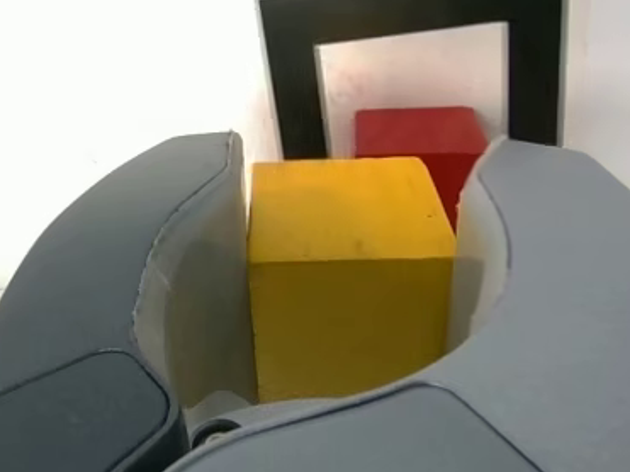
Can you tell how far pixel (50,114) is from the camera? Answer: About 0.243 meters.
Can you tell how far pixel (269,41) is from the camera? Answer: About 0.225 meters.
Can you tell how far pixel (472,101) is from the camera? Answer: About 0.233 meters.
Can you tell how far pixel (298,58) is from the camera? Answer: About 0.228 meters.
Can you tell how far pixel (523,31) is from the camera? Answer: About 0.220 meters.
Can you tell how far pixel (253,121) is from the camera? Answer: About 0.240 meters.
